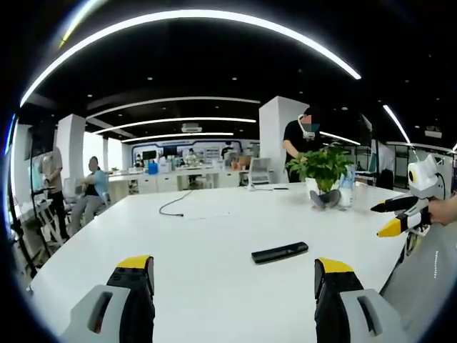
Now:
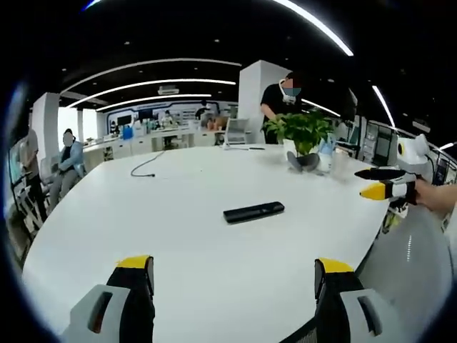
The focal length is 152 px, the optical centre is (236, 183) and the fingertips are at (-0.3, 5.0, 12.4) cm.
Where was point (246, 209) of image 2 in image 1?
[272, 250]
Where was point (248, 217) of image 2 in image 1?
[275, 258]
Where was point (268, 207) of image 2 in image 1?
[293, 248]
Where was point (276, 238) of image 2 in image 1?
[300, 276]
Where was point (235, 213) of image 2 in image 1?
[262, 254]
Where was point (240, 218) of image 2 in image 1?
[267, 258]
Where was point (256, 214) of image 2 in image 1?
[282, 255]
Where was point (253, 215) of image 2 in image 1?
[278, 256]
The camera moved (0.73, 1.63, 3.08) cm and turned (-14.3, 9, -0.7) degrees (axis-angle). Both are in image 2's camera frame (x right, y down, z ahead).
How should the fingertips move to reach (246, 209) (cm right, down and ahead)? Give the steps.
Same point in image 1: (272, 250)
Lens distortion: small
Without the rotation = (272, 250) rotated by (14.3, -9, 0.7) degrees = (245, 208)
Parallax in x = 245 - 246 = -1 px, too small to triangulate
Depth: about 35.0 cm
Right of the camera = (x - centre x) * depth / focal length = (246 - 236) * 35.0 / 152 = 2.3 cm
Down from the camera = (y - centre y) * depth / focal length = (209 - 183) * 35.0 / 152 = 6.0 cm
Offset = (right, down, depth) - fingertips = (2.3, 6.0, 35.0) - (-0.3, 5.0, 12.4) = (2.6, 1.0, 22.6) cm
Is that point where the fingertips would close? no
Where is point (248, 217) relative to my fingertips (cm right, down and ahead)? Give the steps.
Same point in image 1: (275, 258)
Lens distortion: too large to triangulate
Depth: about 32.9 cm
Right of the camera: about 2.7 cm
Down from the camera: about 7.6 cm
Offset = (right, down, depth) - fingertips = (2.7, 7.6, 32.9) - (-0.3, 5.0, 12.4) = (3.0, 2.6, 20.5) cm
Is that point where the fingertips would close? no
